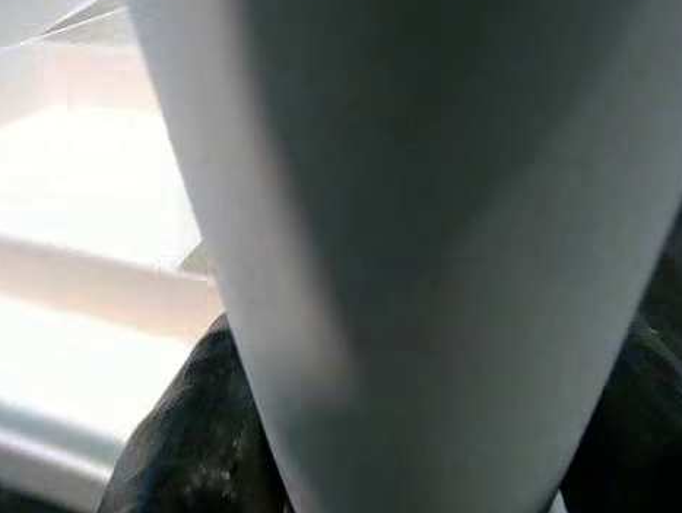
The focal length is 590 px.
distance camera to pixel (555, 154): 45 mm.
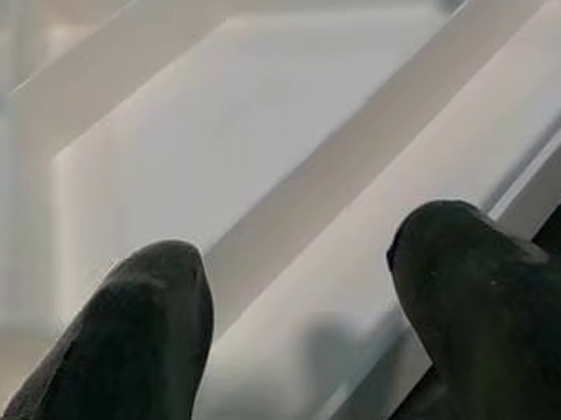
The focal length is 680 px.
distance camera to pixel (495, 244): 83 mm.
